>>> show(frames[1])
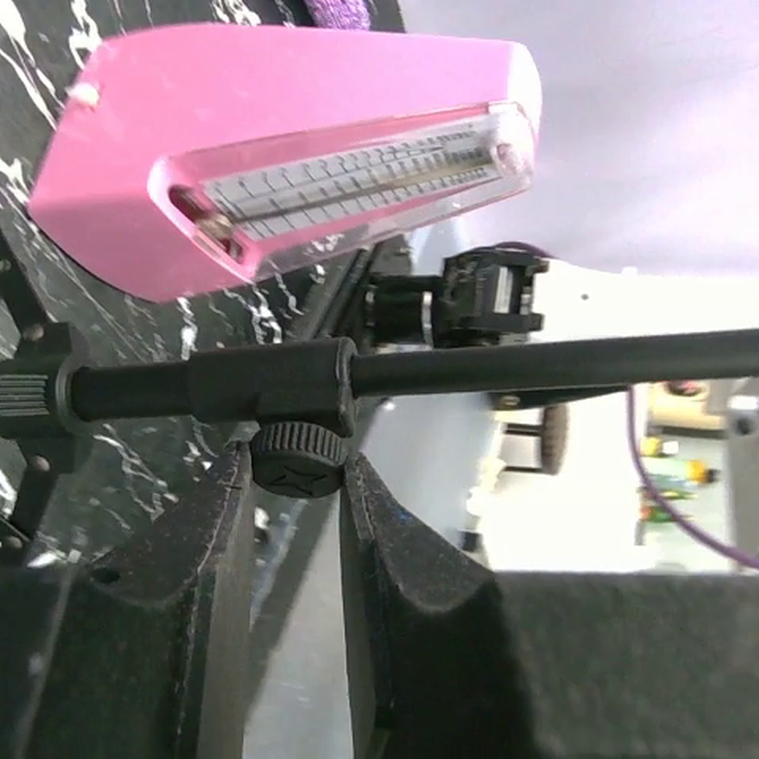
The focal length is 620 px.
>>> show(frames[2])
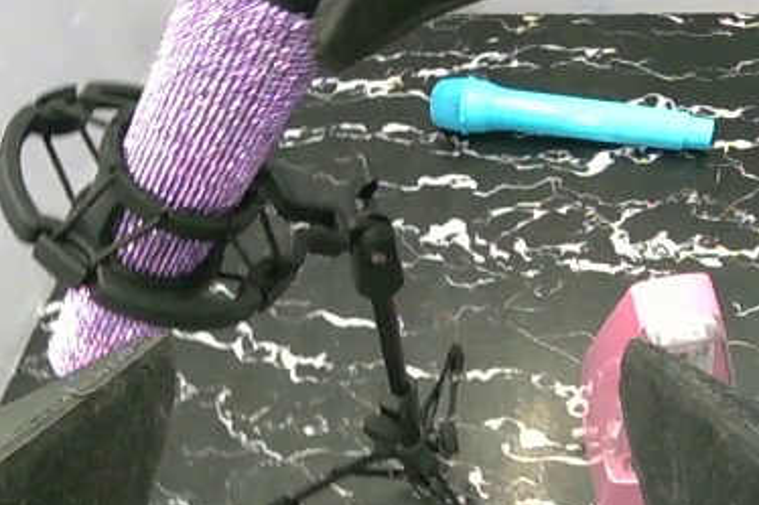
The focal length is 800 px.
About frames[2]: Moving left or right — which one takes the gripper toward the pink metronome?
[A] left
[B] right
[B] right
